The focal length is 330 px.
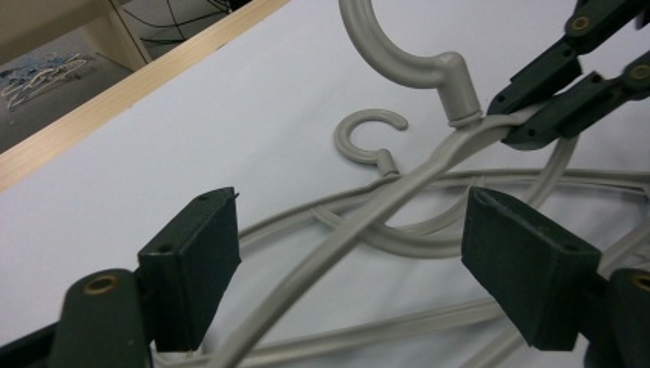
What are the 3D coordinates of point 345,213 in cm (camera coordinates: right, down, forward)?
(1.5, 2.1, 23.6)

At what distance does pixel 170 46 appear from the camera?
1.624 metres

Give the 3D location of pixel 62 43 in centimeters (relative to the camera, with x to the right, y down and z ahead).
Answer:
(-145.4, -77.8, 182.5)

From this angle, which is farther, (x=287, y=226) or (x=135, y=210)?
(x=135, y=210)

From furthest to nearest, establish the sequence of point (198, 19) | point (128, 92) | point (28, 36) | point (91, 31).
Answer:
1. point (198, 19)
2. point (91, 31)
3. point (28, 36)
4. point (128, 92)

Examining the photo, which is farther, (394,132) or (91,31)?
(91,31)

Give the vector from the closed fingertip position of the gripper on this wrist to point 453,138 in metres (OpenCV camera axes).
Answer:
(0.042, -0.026, 0.021)

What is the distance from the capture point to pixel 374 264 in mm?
213

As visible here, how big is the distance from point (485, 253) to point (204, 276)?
7.3 cm

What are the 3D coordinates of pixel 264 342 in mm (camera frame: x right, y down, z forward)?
(-35, 91, 191)

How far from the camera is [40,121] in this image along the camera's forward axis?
1.437 metres

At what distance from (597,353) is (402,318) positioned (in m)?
0.136

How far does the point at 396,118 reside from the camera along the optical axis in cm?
28.6

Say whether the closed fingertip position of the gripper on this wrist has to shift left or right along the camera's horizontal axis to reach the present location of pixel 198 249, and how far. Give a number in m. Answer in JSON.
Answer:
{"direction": "left", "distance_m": 0.038}

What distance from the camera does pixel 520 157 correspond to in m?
0.252

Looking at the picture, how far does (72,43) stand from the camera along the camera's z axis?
181.3cm

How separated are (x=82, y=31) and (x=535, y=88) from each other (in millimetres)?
2125

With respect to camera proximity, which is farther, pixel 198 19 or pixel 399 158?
pixel 198 19

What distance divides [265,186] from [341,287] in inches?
3.96

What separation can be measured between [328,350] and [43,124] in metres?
1.761

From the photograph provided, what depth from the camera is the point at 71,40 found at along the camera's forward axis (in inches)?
72.41

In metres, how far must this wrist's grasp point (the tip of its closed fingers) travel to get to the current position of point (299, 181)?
0.150

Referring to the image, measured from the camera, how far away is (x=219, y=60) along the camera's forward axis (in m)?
0.381

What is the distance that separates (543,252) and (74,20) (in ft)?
5.392

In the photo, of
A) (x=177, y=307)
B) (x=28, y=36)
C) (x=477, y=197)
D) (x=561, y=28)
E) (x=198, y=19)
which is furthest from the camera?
(x=198, y=19)

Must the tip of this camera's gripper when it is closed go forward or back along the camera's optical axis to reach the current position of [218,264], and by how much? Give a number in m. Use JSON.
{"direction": "back", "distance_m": 0.029}

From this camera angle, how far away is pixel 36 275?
0.234 meters
